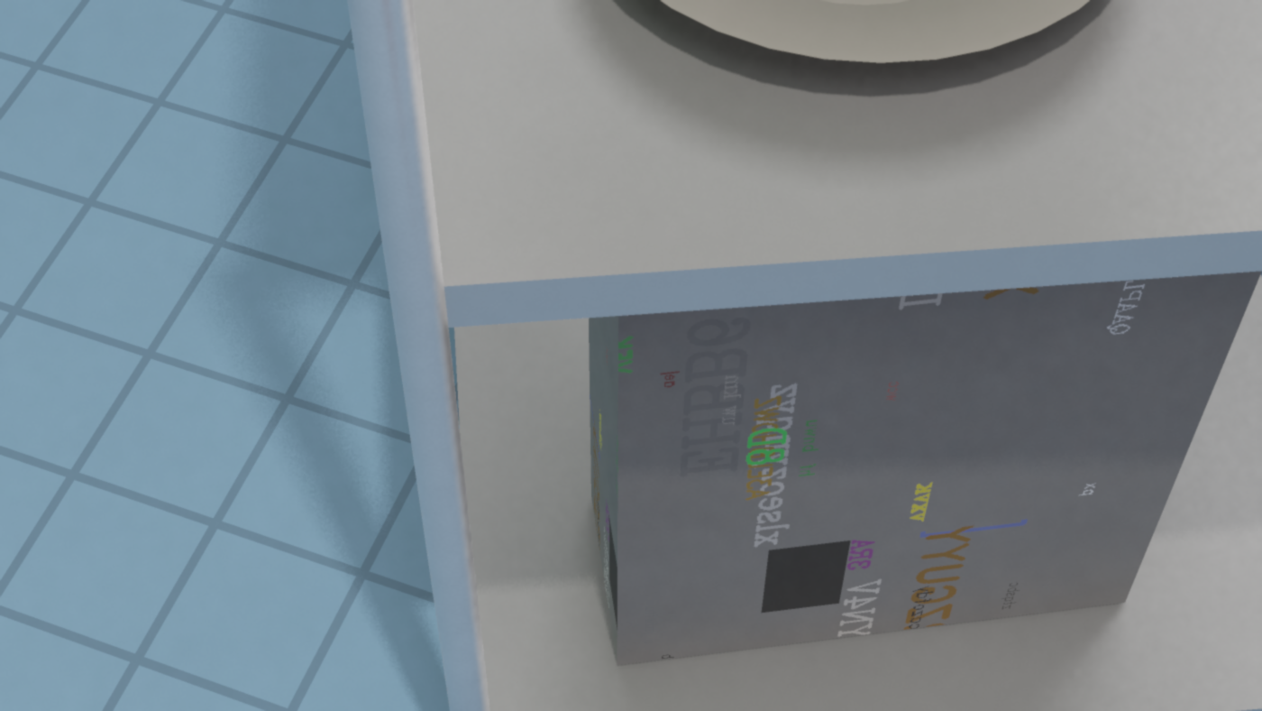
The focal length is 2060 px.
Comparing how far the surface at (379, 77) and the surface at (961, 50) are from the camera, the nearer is the surface at (379, 77).
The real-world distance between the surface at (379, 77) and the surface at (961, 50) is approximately 14.5 centimetres.
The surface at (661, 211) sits 45.4 centimetres from the camera.
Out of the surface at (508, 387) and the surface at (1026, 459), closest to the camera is the surface at (1026, 459).
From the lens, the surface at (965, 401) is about 56.6 centimetres away.
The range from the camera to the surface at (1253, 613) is 67.7 centimetres.
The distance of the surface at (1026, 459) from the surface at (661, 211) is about 18.8 centimetres.
